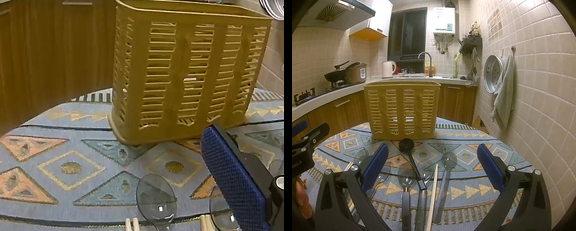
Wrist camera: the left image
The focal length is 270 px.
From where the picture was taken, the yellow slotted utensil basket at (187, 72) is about 10.6 inches away.
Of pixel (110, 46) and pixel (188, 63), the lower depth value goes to pixel (188, 63).
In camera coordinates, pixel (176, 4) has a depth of 11.9 inches.
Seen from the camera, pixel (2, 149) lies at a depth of 10.0 inches.
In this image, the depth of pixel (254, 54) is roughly 11.7 inches.
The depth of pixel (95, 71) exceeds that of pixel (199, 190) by 43.0 inches.
